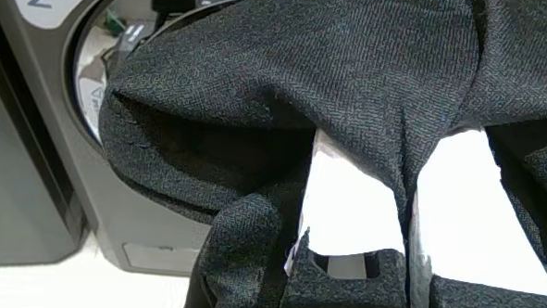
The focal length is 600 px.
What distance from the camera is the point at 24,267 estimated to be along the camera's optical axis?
1292 millimetres

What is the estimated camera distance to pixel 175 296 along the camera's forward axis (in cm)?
127.1

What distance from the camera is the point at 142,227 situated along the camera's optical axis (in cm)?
110.2

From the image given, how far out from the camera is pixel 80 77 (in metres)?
0.765

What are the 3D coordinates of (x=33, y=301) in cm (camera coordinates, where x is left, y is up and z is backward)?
(46.1, -28.5, -126.1)

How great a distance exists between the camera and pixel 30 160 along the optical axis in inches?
39.08

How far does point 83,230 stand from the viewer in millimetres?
1288

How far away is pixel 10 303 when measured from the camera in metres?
1.258

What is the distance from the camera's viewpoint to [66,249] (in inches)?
49.15
